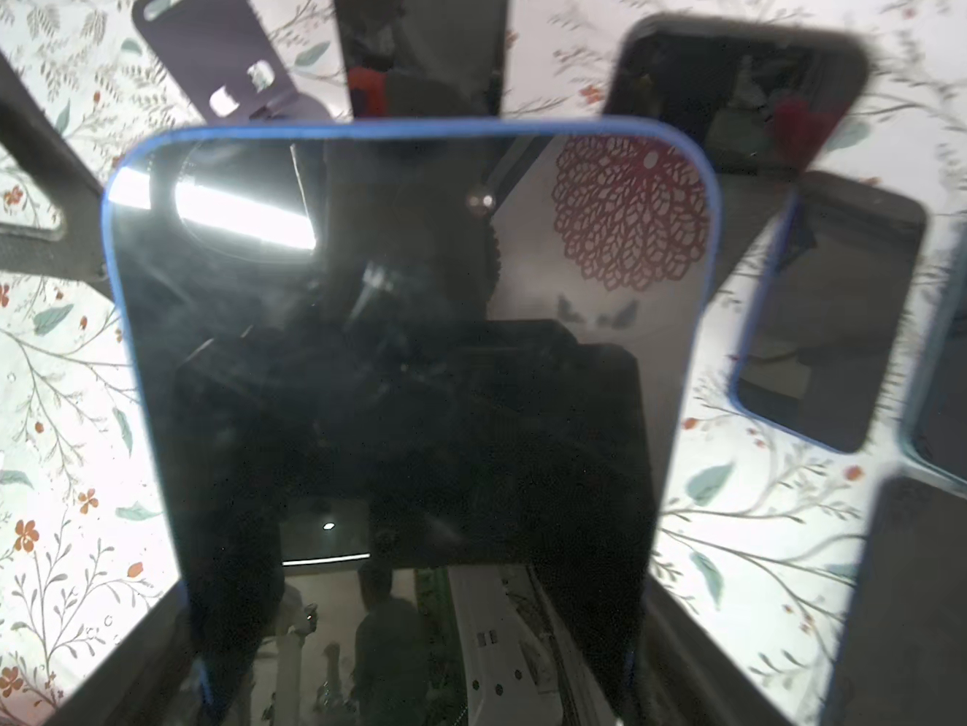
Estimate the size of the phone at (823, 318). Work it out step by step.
Actual size: about 14.6 cm
Edges: (792, 431), (862, 184)
Size in pixels = sqrt((862 - 792)^2 + (431 - 184)^2) = 257 px
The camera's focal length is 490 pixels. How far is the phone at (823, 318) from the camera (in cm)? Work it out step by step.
Distance from the camera = focal length * actual size / size in pixels = 490 * 14.6 / 257 = 27.8 cm
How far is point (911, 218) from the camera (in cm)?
28.4
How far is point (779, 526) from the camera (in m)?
0.265
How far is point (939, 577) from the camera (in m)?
0.244
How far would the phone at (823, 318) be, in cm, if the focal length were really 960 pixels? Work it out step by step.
Distance from the camera = focal length * actual size / size in pixels = 960 * 14.6 / 257 = 54.5 cm
